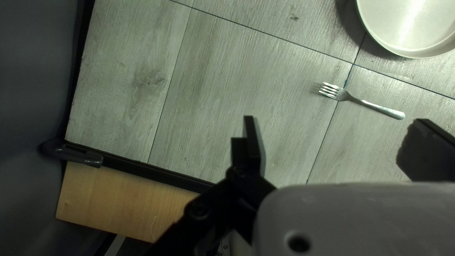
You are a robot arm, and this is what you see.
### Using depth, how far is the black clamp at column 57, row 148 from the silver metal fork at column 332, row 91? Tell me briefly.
Somewhere around 50.1 cm.

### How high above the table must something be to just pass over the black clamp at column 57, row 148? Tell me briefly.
Its top is 3.7 cm up.

